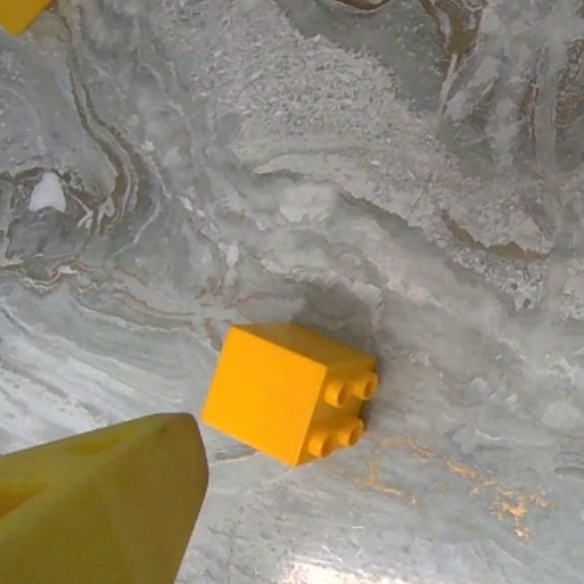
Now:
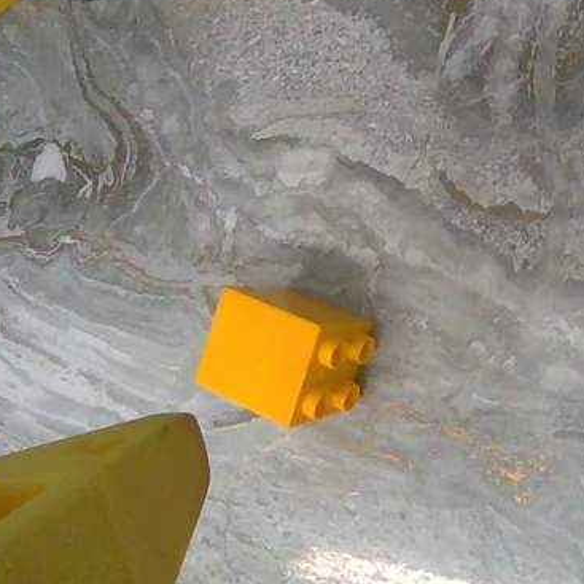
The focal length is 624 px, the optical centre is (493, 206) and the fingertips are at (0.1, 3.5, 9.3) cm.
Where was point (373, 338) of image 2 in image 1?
[377, 374]
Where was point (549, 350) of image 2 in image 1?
[551, 388]
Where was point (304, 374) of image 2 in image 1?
[311, 414]
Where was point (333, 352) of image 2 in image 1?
[339, 391]
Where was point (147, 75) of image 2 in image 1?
[148, 107]
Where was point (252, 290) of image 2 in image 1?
[257, 327]
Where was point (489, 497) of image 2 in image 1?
[491, 531]
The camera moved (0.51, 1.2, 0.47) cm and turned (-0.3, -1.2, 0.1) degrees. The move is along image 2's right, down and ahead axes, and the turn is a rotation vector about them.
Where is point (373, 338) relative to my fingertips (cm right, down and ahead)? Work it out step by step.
In image 1: (377, 374)
Lens distortion: small
Corrected for the turn = (377, 374) rotated by (0.3, 1.2, -0.1) degrees = (391, 370)
Disparity in y = 370 - 338 = 32 px
Pixels from centre = 370 - 206 = 164 px
Depth = (focal length * move down - pixels from centre * move ahead) / disparity = (624 * 1.2 - 164 * 0.47) / 32 = (748.8 - 77.08) / 32 = 671.72 / 32 = 21.0 cm
Right of the camera = (x - centre x) * depth / focal length = (373 - 493) * 21.0 / 624 = -4.0 cm
Down from the camera = (y - centre y) * depth / focal length = (338 - 206) * 21.0 / 624 = 4.4 cm
Offset = (right, down, depth) - fingertips = (-4.0, 4.4, 21.0) - (0.1, 3.5, 9.3) = (-4.1, 0.9, 11.7) cm
Between the fingers? no
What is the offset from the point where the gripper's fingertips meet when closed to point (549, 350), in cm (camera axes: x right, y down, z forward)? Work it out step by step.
In image 1: (551, 388)
Lens distortion: small
Corrected for the turn = (551, 388) rotated by (0.3, 1.2, -0.1) degrees = (564, 385)
Disparity in y = 385 - 350 = 35 px
Pixels from centre = 385 - 206 = 179 px
Depth = (focal length * move down - pixels from centre * move ahead) / disparity = (624 * 1.2 - 179 * 0.47) / 35 = (748.8 - 84.13) / 35 = 664.67 / 35 = 19.0 cm
Right of the camera = (x - centre x) * depth / focal length = (549 - 493) * 19.0 / 624 = 1.7 cm
Down from the camera = (y - centre y) * depth / focal length = (350 - 206) * 19.0 / 624 = 4.4 cm
Offset = (right, down, depth) - fingertips = (1.7, 4.4, 19.0) - (0.1, 3.5, 9.3) = (1.6, 0.9, 9.7) cm
Between the fingers? no
